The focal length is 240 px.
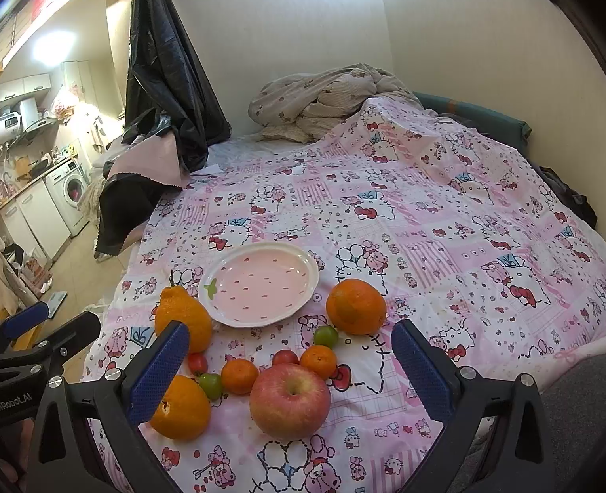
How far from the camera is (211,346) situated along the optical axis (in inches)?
12.14

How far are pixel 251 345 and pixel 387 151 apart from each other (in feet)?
2.432

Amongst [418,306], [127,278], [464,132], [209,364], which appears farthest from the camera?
[464,132]

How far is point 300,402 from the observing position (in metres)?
0.181

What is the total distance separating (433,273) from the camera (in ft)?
1.177

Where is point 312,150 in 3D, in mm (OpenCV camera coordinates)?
(44, -396, 954)

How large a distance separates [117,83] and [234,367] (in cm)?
418.9

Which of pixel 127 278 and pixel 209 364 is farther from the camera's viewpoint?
pixel 127 278

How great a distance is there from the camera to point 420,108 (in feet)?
3.059

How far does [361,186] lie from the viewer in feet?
2.058

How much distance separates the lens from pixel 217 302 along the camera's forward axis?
0.370 metres

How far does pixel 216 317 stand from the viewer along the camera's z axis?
0.322m

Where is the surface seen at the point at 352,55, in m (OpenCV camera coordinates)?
(0.379, -1.387, 1.346)

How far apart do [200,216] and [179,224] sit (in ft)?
0.203

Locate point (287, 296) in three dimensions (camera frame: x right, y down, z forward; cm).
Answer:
(-2.5, 7.9, 38.2)

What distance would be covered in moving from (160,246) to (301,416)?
50.7cm

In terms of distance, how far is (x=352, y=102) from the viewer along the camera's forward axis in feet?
2.877

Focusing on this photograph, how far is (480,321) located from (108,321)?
63.3 centimetres

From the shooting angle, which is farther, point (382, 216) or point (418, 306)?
point (382, 216)

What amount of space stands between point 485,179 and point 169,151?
100.3cm

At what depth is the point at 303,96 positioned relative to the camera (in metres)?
1.018

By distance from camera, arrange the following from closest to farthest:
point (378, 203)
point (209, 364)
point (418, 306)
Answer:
1. point (209, 364)
2. point (418, 306)
3. point (378, 203)

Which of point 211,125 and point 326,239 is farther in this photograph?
point 211,125
